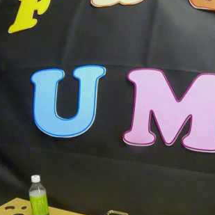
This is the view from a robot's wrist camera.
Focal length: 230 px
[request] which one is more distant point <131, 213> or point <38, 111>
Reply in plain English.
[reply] Point <38, 111> is the more distant one.
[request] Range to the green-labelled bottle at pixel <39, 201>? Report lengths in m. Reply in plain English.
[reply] Roughly 0.679 meters.
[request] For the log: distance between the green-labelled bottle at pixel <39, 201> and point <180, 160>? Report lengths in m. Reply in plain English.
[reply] Around 0.503 meters, point to point.
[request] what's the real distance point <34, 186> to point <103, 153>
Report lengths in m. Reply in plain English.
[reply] Just about 0.278 meters.
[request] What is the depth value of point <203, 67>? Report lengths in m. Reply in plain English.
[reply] Approximately 0.712 meters.
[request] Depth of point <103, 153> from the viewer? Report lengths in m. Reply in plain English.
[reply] Estimated at 0.804 meters.
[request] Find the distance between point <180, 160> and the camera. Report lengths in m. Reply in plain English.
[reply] I'd say 0.707 meters.
